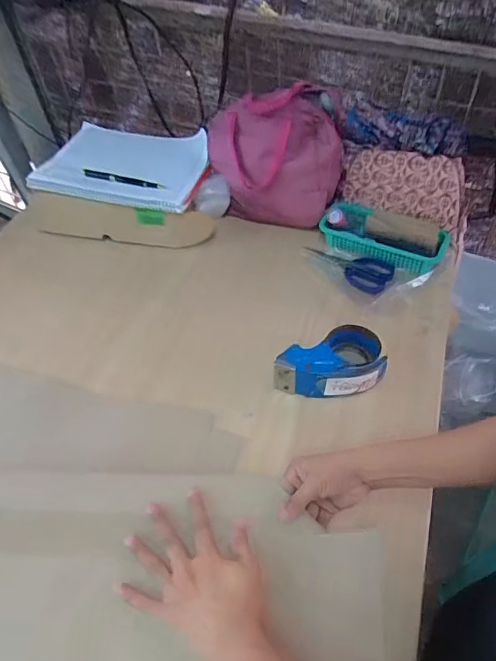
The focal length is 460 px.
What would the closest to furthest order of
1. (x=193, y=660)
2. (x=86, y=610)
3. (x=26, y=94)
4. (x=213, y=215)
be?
(x=193, y=660) < (x=86, y=610) < (x=213, y=215) < (x=26, y=94)

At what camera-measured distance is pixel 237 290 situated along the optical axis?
2.904 ft

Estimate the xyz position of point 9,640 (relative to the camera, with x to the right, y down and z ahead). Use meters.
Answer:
(-0.227, 0.305, 0.450)

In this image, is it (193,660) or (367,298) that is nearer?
(193,660)

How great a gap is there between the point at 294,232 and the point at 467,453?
65.2 centimetres

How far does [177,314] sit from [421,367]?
453 millimetres

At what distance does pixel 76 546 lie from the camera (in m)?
0.503

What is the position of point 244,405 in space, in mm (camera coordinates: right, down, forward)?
(1, 120, 700)

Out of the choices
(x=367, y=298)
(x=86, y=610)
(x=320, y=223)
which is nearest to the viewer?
(x=86, y=610)

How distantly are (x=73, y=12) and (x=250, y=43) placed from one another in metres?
0.329

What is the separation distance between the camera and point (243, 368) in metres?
0.755

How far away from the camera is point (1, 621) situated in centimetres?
46.3

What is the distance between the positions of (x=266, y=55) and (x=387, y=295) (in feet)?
1.684

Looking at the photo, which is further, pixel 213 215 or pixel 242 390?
pixel 213 215

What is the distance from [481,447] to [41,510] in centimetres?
48.5

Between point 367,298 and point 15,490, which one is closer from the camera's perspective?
point 15,490

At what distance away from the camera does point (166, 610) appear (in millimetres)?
427

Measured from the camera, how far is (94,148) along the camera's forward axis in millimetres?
1083

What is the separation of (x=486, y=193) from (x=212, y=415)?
2.899 feet

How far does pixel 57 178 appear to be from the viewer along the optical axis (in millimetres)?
997

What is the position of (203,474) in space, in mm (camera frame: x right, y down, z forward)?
(-48, 177, 548)

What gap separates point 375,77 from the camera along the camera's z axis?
1.160 meters

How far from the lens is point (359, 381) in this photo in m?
0.665
